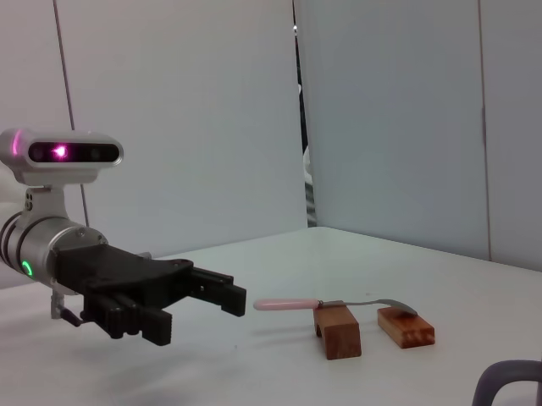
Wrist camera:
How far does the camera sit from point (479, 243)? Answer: The camera is 71.0 centimetres from point (479, 243).
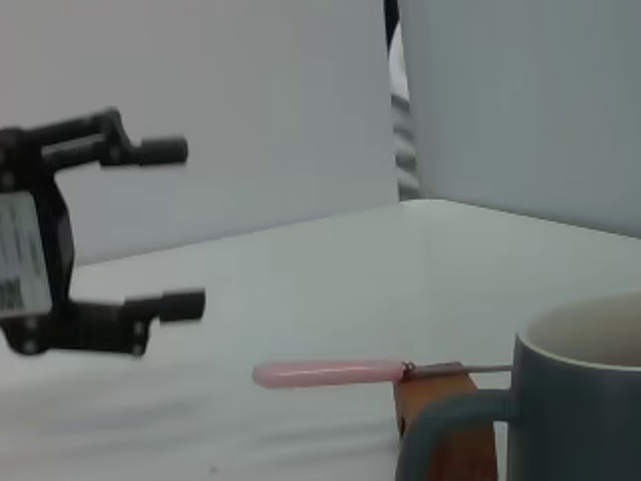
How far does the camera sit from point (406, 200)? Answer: The camera is 104.8 centimetres from point (406, 200).
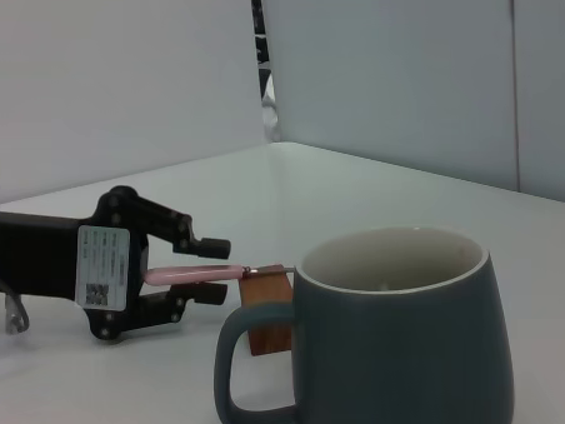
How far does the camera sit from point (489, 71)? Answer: The camera is 68.9 centimetres from point (489, 71).
